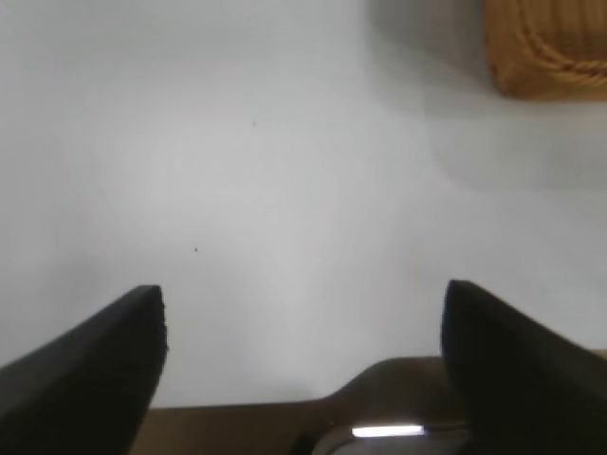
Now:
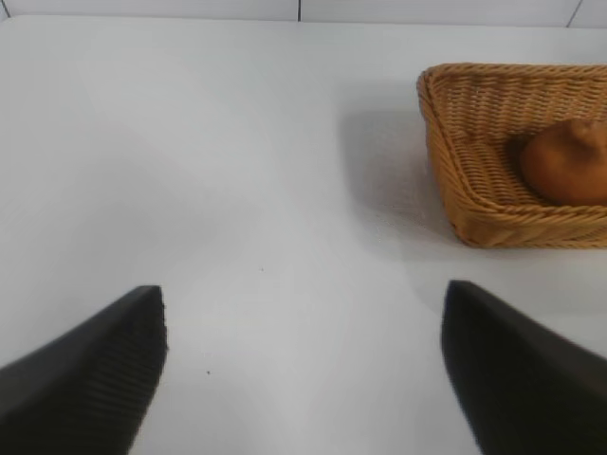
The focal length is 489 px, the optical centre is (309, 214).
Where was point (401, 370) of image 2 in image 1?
[411, 247]
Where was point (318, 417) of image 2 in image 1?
[317, 297]
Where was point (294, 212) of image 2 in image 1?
[296, 44]
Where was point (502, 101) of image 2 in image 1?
out of view
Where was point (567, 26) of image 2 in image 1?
out of view
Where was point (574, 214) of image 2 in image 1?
out of view
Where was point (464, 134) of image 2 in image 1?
out of view
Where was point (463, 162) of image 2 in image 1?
out of view
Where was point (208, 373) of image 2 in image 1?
[195, 246]
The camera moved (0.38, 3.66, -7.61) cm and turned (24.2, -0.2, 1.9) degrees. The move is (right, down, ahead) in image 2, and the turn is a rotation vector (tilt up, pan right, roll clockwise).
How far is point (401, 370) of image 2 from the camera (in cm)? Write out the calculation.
Match in image 1: (411, 247)
Lens distortion: small
With the camera's turn undone = (411, 247) rotated by (-24.2, 0.2, -1.9) degrees = (431, 471)
Shift in y = 471 − 370 = 101 px
Pixels from centre = 471 − 214 = 257 px
Depth = (focal length × move down − pixels from centre × move ahead) ÷ shift = (489 × 3.66 − 257 × (-7.61)) ÷ 101 = (1789.74 − (-1955.77)) ÷ 101 = 3745.51 ÷ 101 = 37.1 cm
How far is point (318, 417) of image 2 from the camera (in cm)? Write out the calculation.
Match in image 1: (317, 297)
Lens distortion: small
With the camera's turn undone = (317, 297) rotated by (-24.2, 0.2, -1.9) degrees = (328, 541)
Shift in y = 541 − 417 = 124 px
Pixels from centre = 541 − 214 = 327 px
Depth = (focal length × move down − pixels from centre × move ahead) ÷ shift = (489 × 3.66 − 327 × (-7.61)) ÷ 124 = (1789.74 − (-2488.47)) ÷ 124 = 4278.21 ÷ 124 = 34.5 cm
